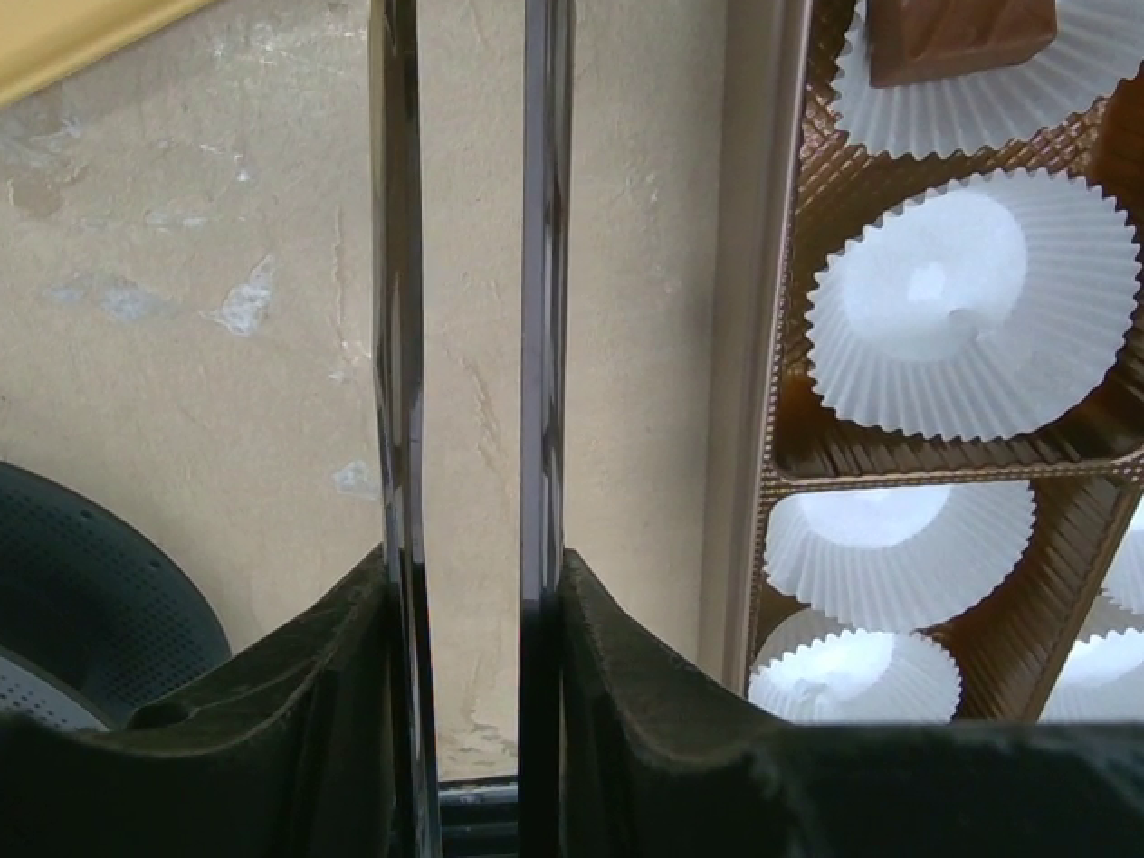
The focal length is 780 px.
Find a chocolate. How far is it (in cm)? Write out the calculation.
Position in the image: (943, 35)
Edge pixels: (869, 38), (1052, 38)
Apparent span = 1052 − 869 = 183 px
True span ≈ 3.7 cm
Depth = focal length × true span / apparent span = 780 × 3.7 / 183 = 15.8 cm
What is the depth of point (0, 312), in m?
0.24
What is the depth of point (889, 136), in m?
0.18
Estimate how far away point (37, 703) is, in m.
0.24
